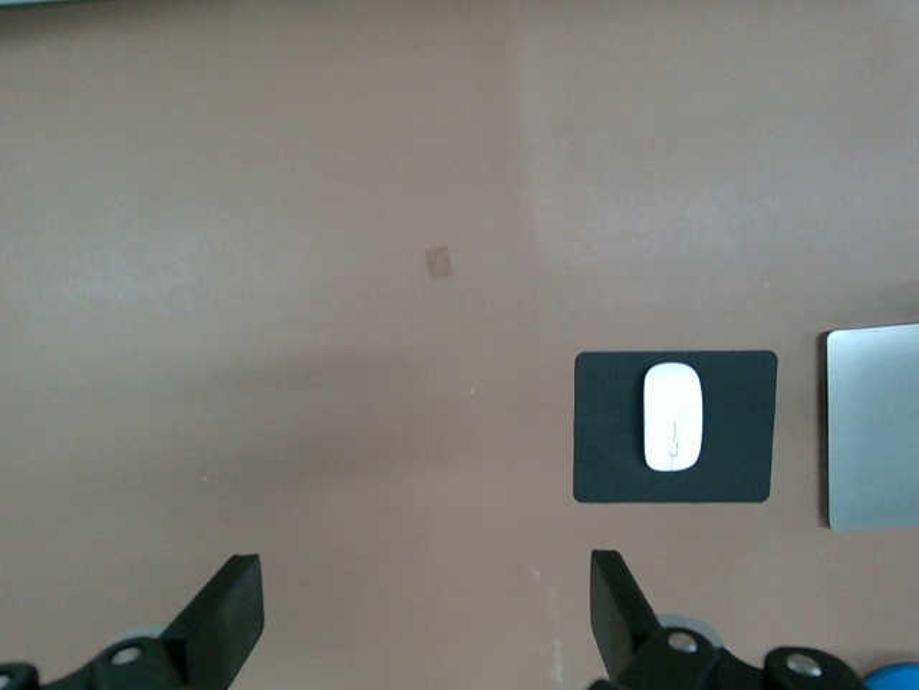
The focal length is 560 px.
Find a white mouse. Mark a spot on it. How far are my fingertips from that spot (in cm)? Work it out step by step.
Where the fingertips would meet: pixel (429, 561), depth ≈ 16.4 cm
White mouse: pixel (671, 384), depth ≈ 56.7 cm
Forward = object depth - fingertip depth = 56.7 - 16.4 = 40.3 cm
Right of the fingertips ≈ 22.2 cm
Down from the fingertips ≈ -2.8 cm
Total distance = √(forward² + right² + down²) = √(40.3² + 22.2² + (-2.8)²) = 46.1 cm
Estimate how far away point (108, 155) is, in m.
0.567
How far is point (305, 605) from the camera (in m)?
0.621
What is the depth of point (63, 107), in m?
0.562
